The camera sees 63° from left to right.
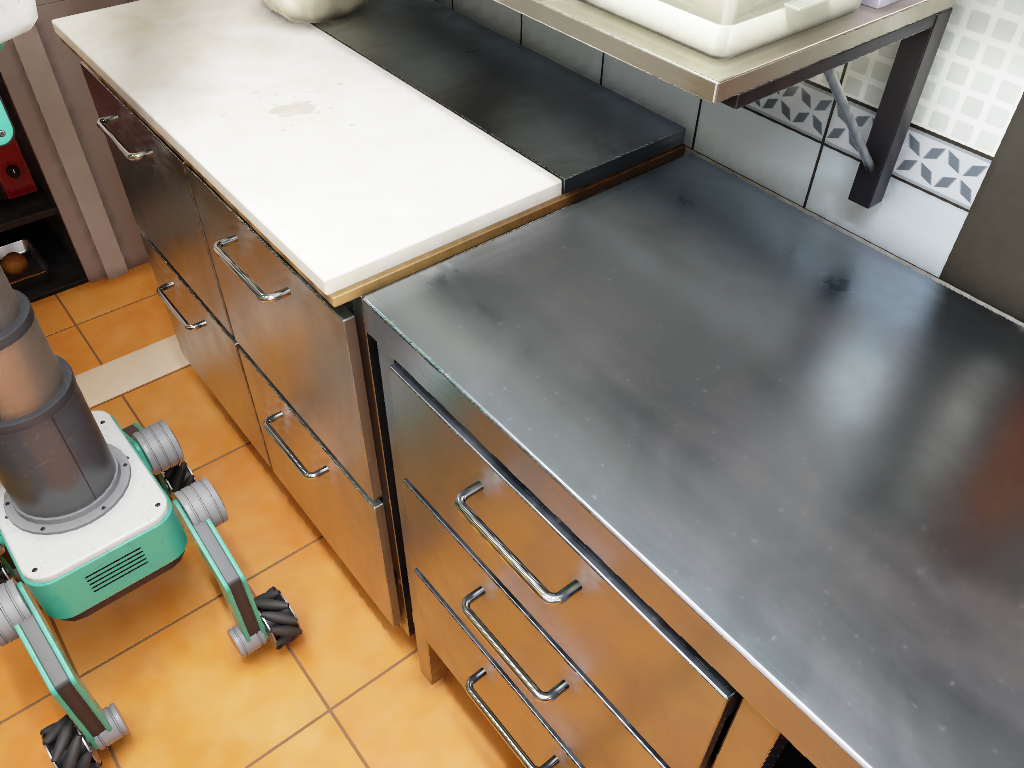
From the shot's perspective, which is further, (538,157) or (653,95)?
(653,95)

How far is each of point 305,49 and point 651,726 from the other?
3.844 ft

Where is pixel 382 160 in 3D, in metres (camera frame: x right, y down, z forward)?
(-0.176, -0.305, 1.133)

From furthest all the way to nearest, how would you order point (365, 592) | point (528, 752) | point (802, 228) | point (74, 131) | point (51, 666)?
point (74, 131)
point (365, 592)
point (51, 666)
point (528, 752)
point (802, 228)

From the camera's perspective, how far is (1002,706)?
2.037 feet

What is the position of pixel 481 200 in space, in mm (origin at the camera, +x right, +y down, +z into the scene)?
(-39, -235, 1063)

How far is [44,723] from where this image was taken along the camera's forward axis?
1.506m

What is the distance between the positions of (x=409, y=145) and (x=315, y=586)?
97.1 cm

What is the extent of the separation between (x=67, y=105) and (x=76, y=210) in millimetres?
293

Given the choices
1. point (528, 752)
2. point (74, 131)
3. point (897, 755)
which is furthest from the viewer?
point (74, 131)

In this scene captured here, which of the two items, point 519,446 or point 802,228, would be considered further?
point 802,228

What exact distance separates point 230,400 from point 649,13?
1.343 metres

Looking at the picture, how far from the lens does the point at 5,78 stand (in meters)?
2.015

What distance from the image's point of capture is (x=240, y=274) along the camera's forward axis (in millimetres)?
1142

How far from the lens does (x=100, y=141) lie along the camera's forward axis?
223.7cm

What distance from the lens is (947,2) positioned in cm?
84.2

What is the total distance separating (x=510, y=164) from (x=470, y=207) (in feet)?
0.394

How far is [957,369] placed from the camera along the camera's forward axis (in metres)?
0.889

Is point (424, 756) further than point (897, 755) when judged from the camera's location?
Yes

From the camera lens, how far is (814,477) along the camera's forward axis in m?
0.778

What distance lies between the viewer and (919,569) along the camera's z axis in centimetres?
70.7

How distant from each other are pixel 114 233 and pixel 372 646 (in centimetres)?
150.9

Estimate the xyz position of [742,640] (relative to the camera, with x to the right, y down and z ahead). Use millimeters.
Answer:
(182, 203, 657)
